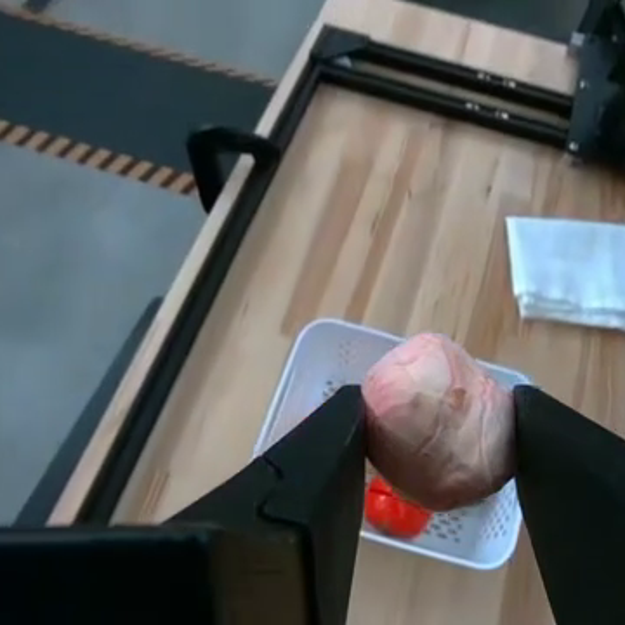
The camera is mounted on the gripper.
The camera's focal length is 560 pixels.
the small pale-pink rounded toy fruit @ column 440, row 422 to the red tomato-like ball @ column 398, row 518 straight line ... 352 millimeters
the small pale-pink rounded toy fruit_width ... 31 millimeters
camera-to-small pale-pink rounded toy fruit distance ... 93 millimeters
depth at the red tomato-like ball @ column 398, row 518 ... 419 millimeters
